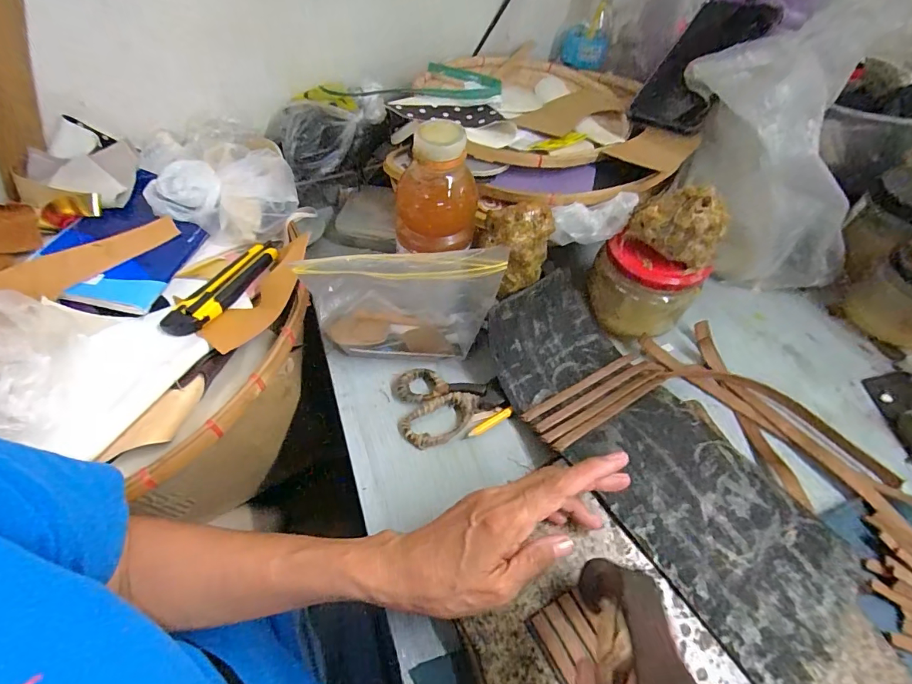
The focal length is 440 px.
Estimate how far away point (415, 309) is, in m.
0.38
